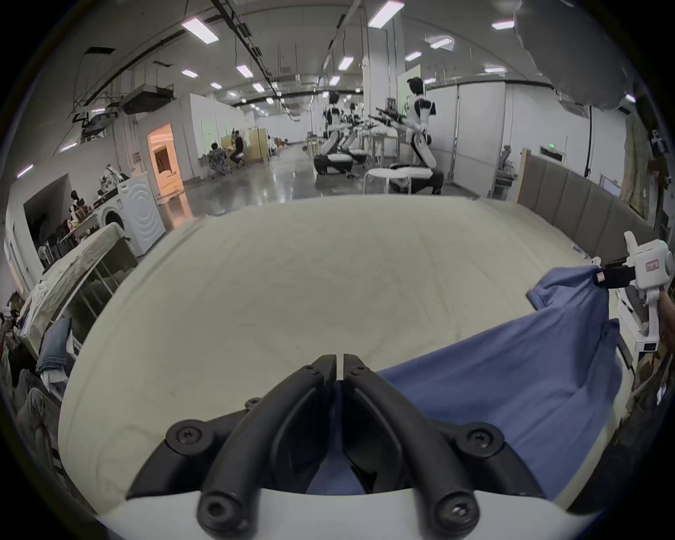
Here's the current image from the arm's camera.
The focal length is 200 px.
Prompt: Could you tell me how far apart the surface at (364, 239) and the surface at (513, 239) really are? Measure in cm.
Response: It comes to 55.3 cm.

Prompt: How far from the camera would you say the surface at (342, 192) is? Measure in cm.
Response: Close to 255.1 cm.

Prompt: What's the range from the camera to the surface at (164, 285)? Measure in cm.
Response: Close to 39.9 cm.

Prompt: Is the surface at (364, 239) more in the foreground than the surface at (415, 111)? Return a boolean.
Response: true

